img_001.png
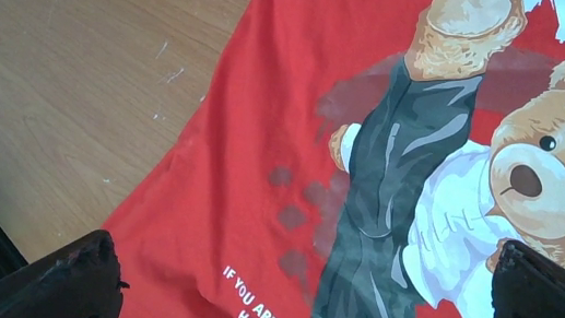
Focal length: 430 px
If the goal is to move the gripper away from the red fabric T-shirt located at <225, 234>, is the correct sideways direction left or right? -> right
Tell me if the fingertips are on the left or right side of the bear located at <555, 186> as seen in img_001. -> left
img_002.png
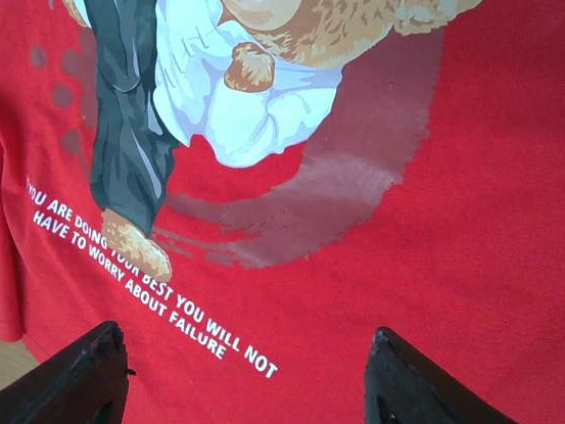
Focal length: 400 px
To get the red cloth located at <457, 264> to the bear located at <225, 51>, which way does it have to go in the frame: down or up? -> up
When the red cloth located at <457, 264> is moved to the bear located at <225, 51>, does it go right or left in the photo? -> left
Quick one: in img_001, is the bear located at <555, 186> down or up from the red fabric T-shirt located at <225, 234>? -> up
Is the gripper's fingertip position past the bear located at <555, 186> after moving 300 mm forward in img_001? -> yep
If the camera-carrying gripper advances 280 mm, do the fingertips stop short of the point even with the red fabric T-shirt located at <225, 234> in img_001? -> nope
